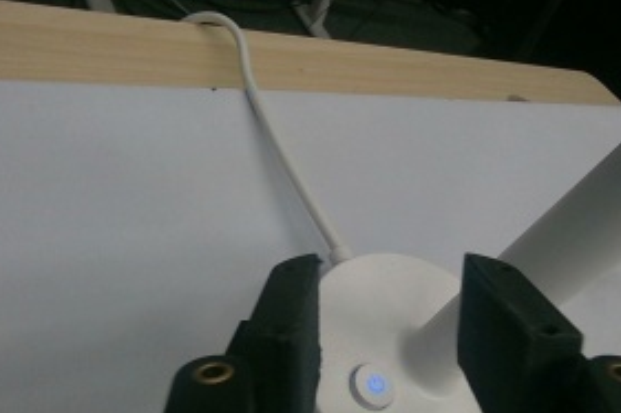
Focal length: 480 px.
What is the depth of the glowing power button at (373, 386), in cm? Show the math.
True size ≈ 1.4 cm
Edge pixels: (373, 367), (373, 409)
Size in pixels = 409 − 367 = 42 px
Depth = focal length × true size ÷ size in pixels = 480 × 1.4 ÷ 42 = 16.0 cm
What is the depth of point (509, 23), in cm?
144.9
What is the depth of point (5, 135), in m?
0.19
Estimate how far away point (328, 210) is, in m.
0.25
